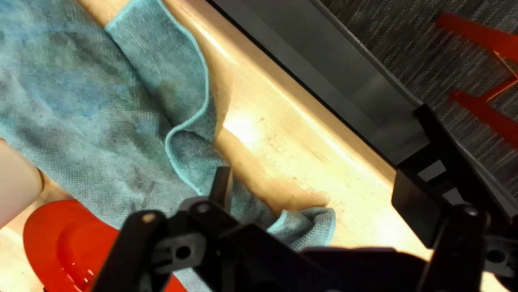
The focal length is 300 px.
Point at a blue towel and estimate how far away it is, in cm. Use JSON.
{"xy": [108, 116], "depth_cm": 23.4}
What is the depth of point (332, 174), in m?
0.23
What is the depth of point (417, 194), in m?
0.14
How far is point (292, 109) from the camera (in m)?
0.22
